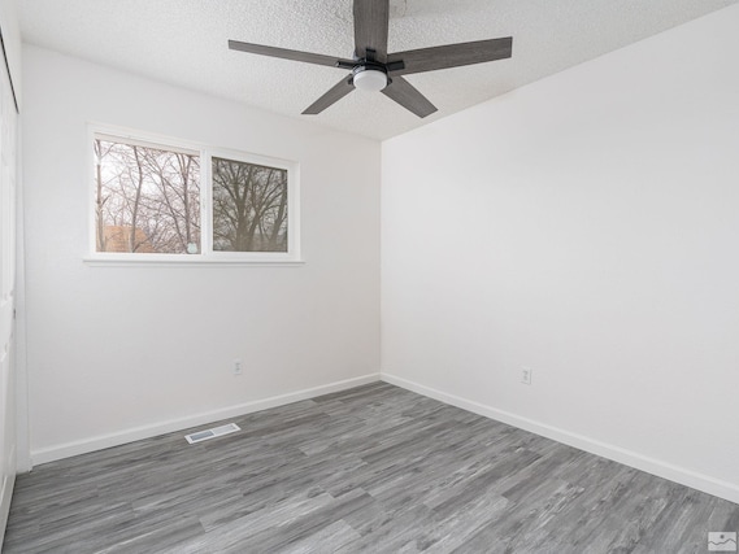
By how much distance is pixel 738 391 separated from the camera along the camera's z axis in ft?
6.73

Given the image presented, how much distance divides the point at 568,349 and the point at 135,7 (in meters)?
3.34

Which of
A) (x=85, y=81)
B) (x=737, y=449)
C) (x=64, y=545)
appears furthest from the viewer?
(x=85, y=81)

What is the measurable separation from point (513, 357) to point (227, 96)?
305 centimetres

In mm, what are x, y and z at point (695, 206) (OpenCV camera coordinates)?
(1830, -393, 2176)

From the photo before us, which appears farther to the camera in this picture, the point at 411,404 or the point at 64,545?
the point at 411,404

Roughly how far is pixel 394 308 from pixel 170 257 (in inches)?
85.5

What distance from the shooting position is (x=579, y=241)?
2.67 meters

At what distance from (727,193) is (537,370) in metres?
1.56

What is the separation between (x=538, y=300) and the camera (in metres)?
2.90

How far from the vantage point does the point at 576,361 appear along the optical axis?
270 centimetres

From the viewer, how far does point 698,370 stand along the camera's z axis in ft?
7.15

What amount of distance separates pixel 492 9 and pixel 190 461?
3199 mm

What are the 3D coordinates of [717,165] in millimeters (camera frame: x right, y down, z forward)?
(1889, -605, 2104)

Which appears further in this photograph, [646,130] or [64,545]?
[646,130]

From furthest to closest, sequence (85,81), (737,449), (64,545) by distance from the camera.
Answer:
(85,81) > (737,449) > (64,545)

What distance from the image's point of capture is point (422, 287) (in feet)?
12.5

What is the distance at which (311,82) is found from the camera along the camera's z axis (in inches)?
112

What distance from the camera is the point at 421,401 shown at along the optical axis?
359cm

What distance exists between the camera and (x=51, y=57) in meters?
2.43

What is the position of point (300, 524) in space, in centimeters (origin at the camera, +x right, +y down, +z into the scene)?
(-33, 120, 188)

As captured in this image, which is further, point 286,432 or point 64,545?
point 286,432

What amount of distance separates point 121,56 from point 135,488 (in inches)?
104
